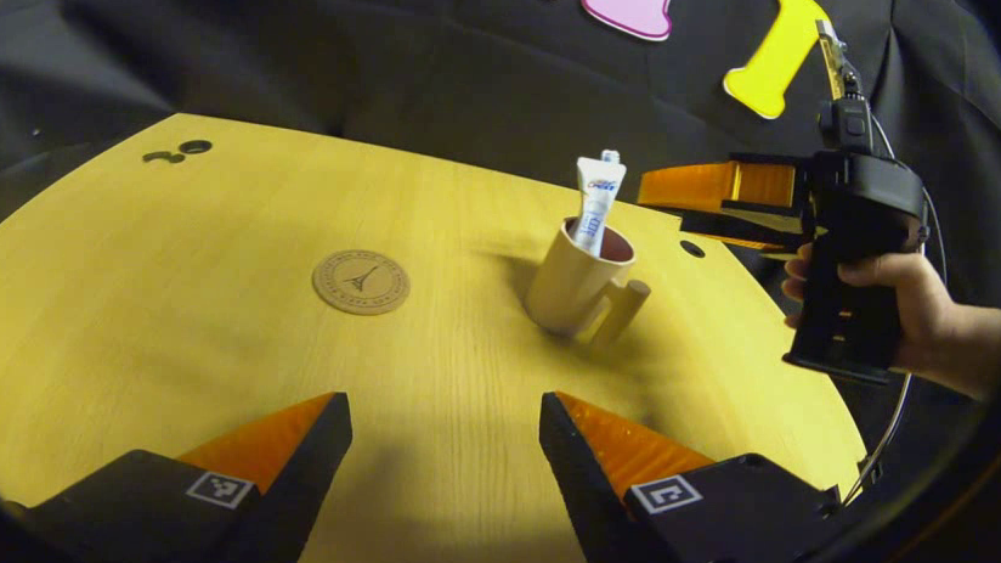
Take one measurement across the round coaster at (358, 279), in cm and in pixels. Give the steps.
Physical span ≈ 9.2 cm
Edges: (314, 282), (408, 282)
Span in pixels = 408 − 314 = 94 px
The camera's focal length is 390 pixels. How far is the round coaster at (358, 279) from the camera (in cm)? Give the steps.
Depth = focal length × physical span ÷ span in pixels = 390 × 9.2 ÷ 94 = 38.2 cm
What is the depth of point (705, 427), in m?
0.264
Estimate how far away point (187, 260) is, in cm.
31.6
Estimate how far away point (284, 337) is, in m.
0.283
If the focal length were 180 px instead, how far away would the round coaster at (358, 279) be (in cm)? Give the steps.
Depth = focal length × physical span ÷ span in pixels = 180 × 9.2 ÷ 94 = 17.6 cm
